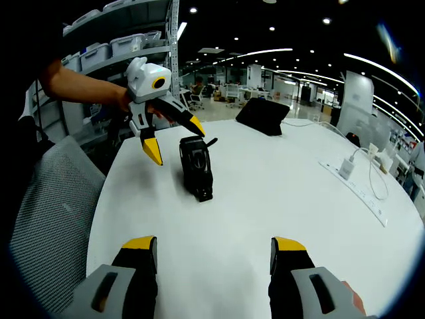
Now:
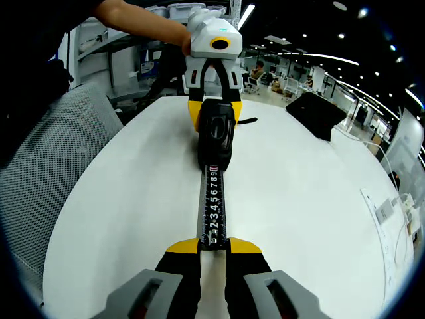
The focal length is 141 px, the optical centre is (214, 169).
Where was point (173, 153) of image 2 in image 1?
[163, 188]
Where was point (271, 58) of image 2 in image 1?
[208, 70]
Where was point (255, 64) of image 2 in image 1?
[194, 80]
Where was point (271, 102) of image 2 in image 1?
[217, 112]
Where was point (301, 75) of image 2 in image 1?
[239, 77]
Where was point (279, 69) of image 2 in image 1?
[216, 78]
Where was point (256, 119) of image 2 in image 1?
[216, 139]
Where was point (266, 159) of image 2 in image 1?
[236, 168]
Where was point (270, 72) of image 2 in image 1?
[209, 84]
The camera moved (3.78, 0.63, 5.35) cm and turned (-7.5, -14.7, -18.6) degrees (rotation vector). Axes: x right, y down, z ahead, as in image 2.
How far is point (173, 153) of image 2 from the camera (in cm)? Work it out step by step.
In image 1: (163, 188)
Lens distortion: small
Corrected for the turn = (163, 188) rotated by (7.5, 14.7, 18.6) degrees = (201, 159)
Disparity in x = 201 - 173 = 28 px
Pixels from centre = 201 - 214 = -13 px
Depth = (focal length · move right - pixels from centre · move ahead) / disparity = (141 · 3.78 - (-13) · 5.35) / 28 = (532.98 - (-69.55)) / 28 = 602.53 / 28 = 21.5 cm
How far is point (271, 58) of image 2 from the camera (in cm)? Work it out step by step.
In image 1: (208, 70)
Lens distortion: too large to triangulate
Depth by eye ≈ 386.0 cm
